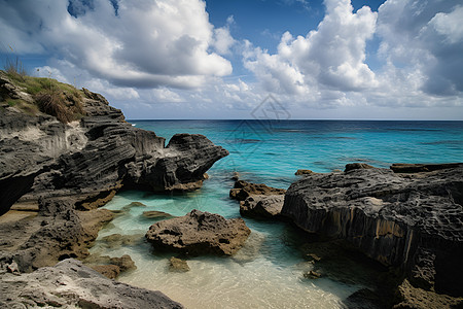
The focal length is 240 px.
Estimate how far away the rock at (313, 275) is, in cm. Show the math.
Edges: (303, 274), (321, 274)
Physical size ≈ 36.2 cm
Apparent size = 321 - 303 = 18 px
Distance from the camera = focal length × physical size / apparent size = 240 × 36.2 / 18 = 482.7 cm
